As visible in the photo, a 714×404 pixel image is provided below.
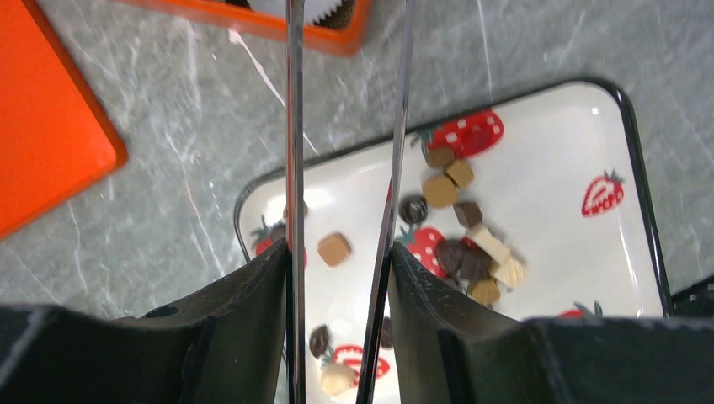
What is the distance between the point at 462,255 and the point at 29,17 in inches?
17.09

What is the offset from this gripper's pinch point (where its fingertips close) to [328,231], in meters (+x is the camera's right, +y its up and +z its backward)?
(-0.019, -0.008, -0.192)

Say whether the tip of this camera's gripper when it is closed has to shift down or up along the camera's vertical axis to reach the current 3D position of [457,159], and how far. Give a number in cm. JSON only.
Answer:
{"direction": "up", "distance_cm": 5.7}

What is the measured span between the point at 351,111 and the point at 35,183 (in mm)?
312

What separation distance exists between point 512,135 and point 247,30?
245 mm

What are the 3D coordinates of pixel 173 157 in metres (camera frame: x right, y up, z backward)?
(-0.173, 0.044, -0.341)

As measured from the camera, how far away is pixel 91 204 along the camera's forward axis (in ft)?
1.158

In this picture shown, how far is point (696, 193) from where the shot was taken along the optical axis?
0.320m

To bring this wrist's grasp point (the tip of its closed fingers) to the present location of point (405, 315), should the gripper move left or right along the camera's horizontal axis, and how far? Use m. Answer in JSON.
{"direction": "right", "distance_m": 0.020}

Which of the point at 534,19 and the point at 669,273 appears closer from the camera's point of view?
the point at 534,19

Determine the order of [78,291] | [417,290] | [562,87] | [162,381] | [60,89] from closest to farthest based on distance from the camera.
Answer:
[162,381], [417,290], [562,87], [60,89], [78,291]

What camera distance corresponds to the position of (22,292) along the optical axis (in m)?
0.372

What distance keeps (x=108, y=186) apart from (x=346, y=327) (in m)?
0.269

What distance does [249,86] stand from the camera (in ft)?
1.072

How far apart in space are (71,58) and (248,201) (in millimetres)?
211

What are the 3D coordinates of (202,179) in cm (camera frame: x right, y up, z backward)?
(-14.5, 2.3, -34.3)

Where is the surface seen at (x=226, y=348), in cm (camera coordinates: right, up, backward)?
(-2.6, -2.9, -7.4)

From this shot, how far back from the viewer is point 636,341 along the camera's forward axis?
1.28 inches

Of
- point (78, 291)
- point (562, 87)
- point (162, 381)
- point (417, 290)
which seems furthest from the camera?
point (78, 291)

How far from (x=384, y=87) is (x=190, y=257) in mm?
246

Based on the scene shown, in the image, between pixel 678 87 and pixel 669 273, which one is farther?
pixel 669 273

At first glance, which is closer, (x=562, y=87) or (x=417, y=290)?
(x=417, y=290)

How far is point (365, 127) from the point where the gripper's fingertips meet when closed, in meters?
0.198

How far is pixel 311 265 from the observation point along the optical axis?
0.347 m

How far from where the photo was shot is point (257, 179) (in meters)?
0.327

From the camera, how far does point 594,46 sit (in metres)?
0.306

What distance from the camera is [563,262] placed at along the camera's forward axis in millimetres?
334
